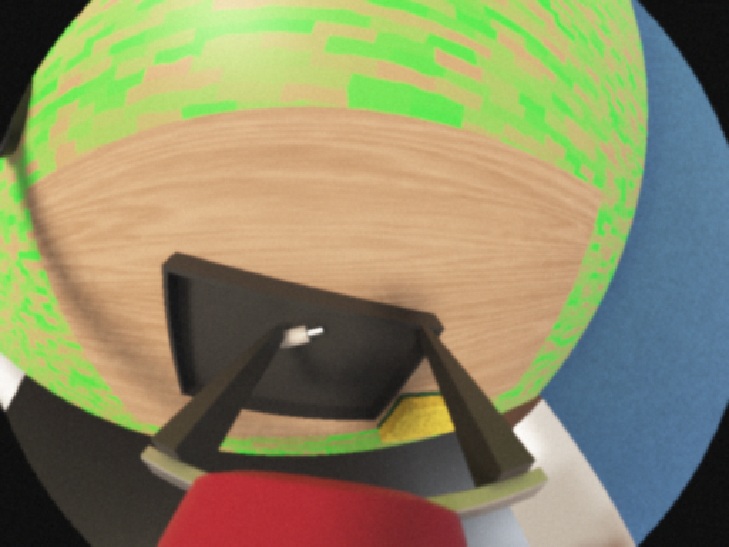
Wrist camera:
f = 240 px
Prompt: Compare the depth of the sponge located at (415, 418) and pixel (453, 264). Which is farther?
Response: The sponge located at (415, 418).

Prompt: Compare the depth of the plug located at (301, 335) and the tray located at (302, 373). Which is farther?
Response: The tray.

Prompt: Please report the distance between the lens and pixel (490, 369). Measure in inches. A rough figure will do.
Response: Approximately 10 inches.

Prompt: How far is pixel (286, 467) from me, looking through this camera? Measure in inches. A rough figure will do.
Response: Approximately 17 inches.

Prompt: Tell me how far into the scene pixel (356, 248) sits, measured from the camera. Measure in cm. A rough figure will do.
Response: Approximately 14 centimeters.

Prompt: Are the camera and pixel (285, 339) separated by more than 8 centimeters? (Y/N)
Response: Y.

